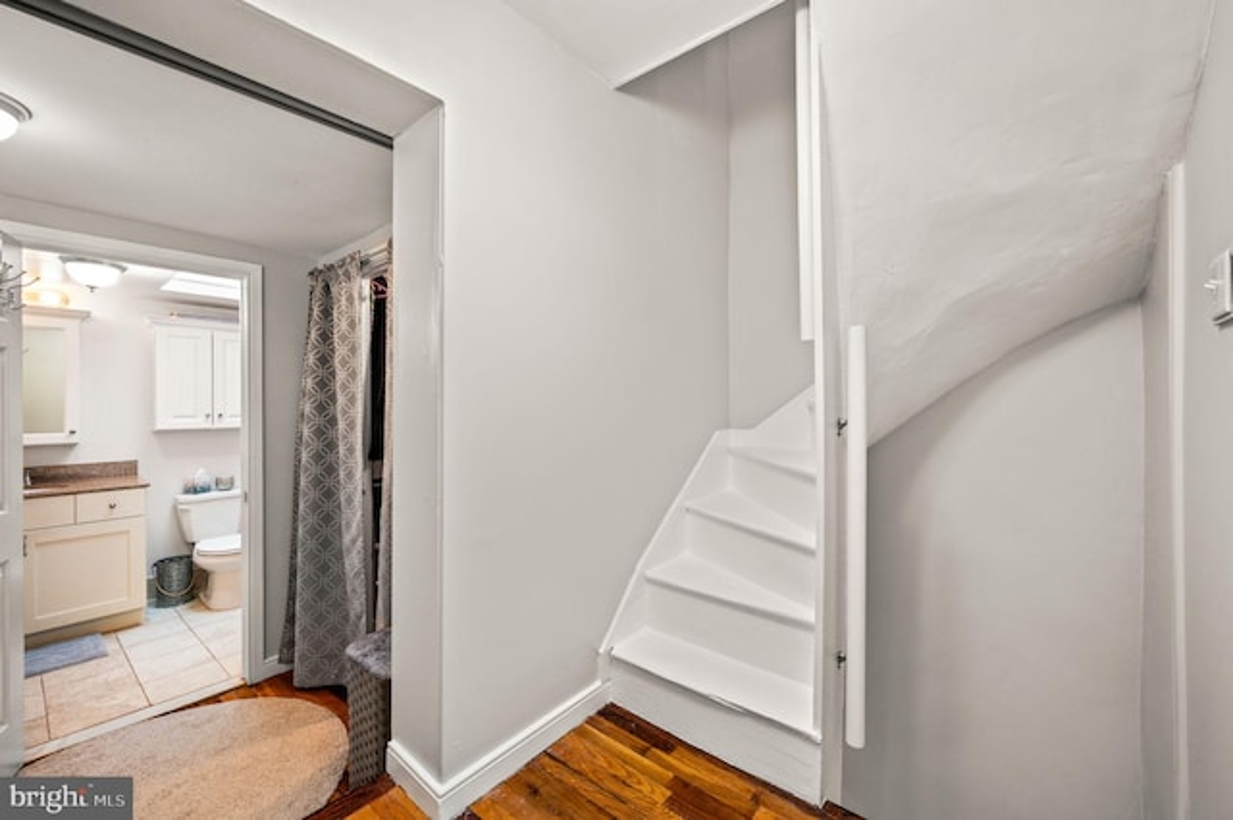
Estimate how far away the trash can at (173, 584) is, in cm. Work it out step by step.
Edges: (173, 555), (172, 606)
Physical size ≈ 37.3 cm
Size in pixels = √((173 - 172)² + (606 - 555)²) = 51 px
Focal length ≈ 510 px
Distance = focal length · physical size / size in pixels = 510 · 37.3 / 51 = 373.0 cm
